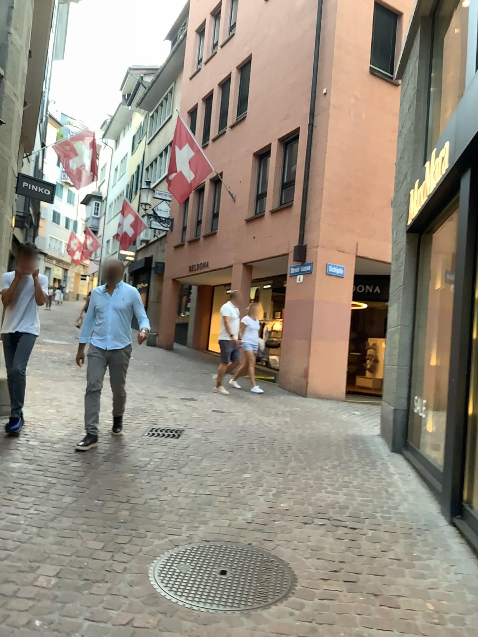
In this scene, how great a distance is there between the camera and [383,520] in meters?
3.50

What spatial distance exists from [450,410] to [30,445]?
11.2ft

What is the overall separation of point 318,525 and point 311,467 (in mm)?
1372

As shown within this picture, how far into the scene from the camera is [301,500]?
12.6ft

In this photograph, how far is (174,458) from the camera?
15.3 feet

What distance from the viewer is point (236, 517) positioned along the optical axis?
3.40 m

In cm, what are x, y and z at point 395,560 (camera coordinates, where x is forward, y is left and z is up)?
(291, -86, -136)

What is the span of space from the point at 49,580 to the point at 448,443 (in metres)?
2.54

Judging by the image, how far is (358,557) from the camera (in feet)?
9.59

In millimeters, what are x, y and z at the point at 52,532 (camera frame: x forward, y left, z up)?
(2977, 1042, -1239)

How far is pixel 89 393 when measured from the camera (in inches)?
186

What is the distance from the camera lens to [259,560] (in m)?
2.82

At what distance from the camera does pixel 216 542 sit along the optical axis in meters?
3.00

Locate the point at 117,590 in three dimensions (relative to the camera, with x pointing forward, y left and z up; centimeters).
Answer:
(243, 55, -127)

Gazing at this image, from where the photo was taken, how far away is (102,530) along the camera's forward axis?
306 centimetres
